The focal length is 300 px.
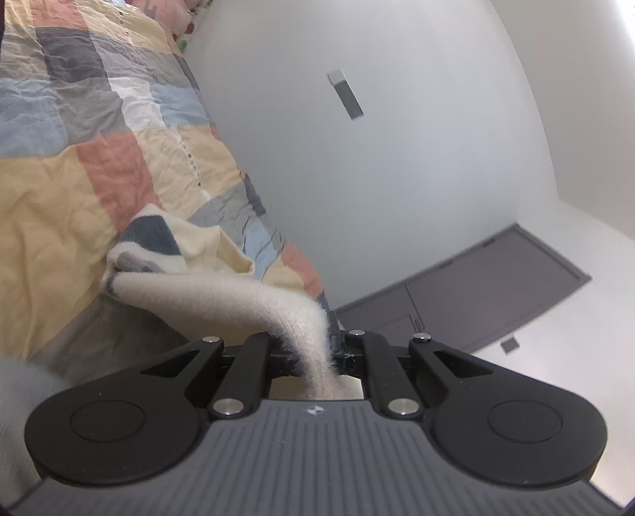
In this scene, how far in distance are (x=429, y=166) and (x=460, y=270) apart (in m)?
0.772

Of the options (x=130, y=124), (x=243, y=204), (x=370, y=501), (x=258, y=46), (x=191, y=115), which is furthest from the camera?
(x=258, y=46)

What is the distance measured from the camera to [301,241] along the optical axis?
212.7cm

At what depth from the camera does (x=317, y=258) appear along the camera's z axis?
217.7 cm

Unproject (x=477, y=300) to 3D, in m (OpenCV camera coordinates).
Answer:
(0.992, 0.321, 1.650)

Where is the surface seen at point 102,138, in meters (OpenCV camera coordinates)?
(-0.395, -0.203, 0.412)

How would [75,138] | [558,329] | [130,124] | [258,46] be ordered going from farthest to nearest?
[258,46]
[558,329]
[130,124]
[75,138]

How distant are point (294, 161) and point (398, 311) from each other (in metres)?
1.228

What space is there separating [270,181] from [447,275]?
4.638 ft

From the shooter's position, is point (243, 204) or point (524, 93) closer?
point (243, 204)

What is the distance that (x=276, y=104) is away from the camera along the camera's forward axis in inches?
68.76

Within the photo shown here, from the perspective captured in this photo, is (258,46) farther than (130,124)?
Yes

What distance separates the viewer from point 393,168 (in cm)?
190.8

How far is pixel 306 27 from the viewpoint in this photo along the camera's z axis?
1.530 meters

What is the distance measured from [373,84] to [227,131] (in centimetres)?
100.6

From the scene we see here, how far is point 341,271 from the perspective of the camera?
2.216 m

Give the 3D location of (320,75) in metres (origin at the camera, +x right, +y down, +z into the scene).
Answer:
(0.010, -1.101, 1.669)

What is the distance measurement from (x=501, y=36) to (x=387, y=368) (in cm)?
249.5

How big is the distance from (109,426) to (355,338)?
9.1 cm

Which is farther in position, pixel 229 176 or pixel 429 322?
pixel 429 322

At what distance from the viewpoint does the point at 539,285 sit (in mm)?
1434

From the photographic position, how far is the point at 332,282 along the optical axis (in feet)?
7.399

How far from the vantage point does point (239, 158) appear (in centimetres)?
189.2
